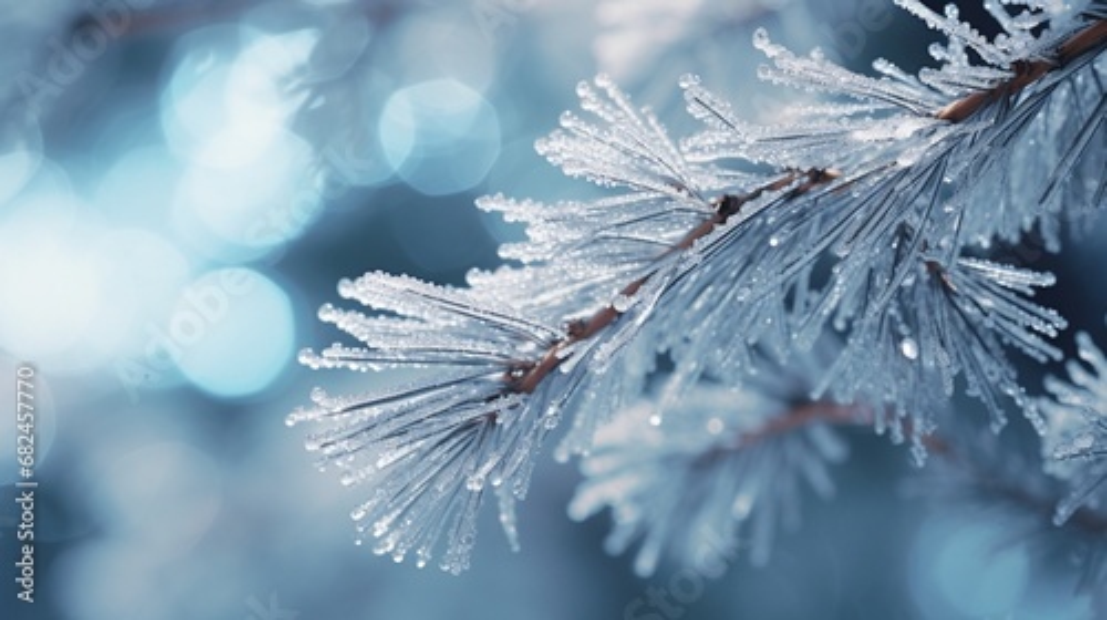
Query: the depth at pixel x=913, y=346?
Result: Around 31.4cm.
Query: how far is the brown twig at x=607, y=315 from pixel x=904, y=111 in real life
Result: Around 6.5cm.
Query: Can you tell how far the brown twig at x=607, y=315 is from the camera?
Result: Around 28.2cm.
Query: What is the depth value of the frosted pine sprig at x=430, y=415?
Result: Around 28.5cm.
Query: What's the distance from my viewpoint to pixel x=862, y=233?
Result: Around 27.5cm.
